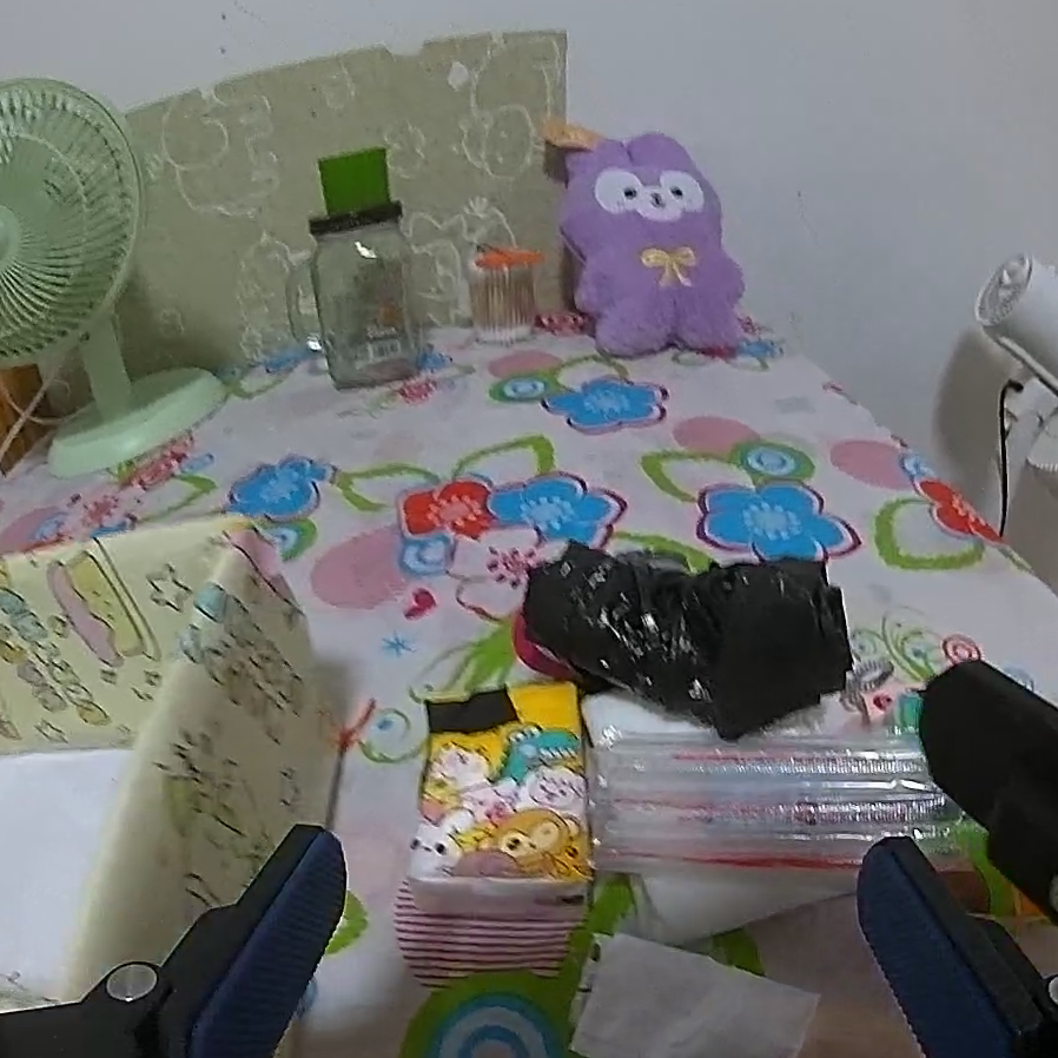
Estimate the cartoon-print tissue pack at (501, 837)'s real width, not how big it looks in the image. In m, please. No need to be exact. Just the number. 0.05
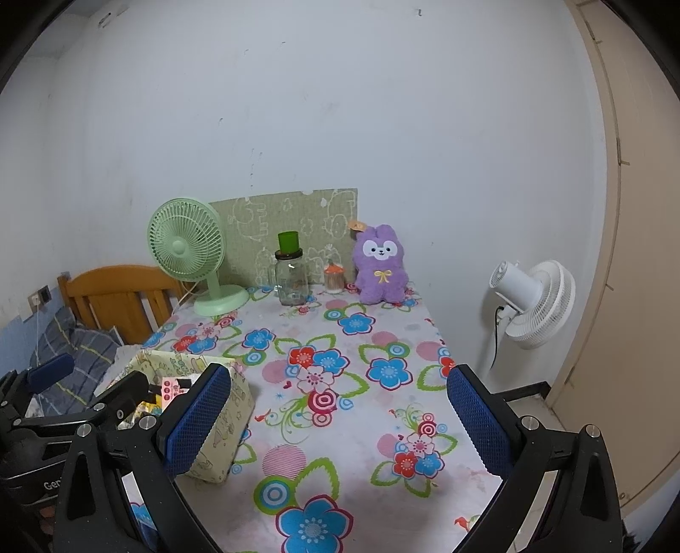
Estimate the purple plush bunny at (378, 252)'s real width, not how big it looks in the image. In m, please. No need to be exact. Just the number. 0.12
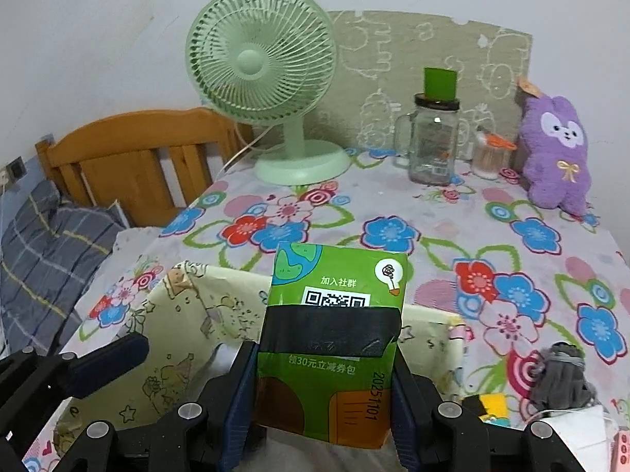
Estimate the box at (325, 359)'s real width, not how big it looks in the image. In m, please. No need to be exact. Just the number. 0.05
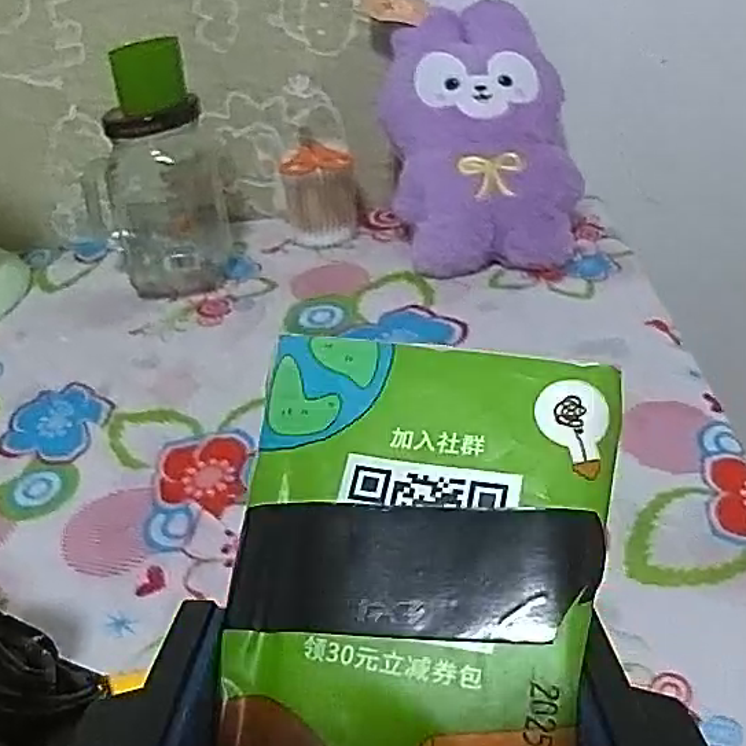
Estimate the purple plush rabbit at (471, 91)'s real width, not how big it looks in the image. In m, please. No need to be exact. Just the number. 0.12
